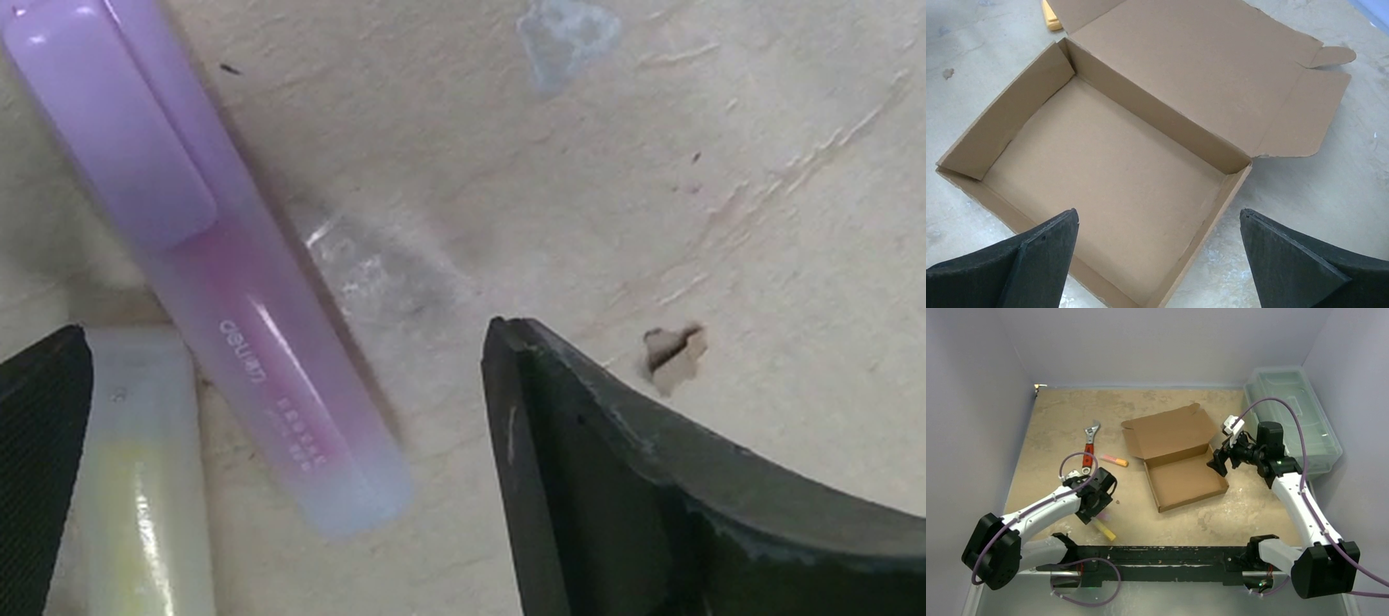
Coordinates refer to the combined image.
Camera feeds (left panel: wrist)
<question>The purple highlighter @ (181, 222): left or right of the hand? Reply in plain English.</question>
<answer>Relative to the end effector, the purple highlighter @ (181, 222) falls on the left.</answer>
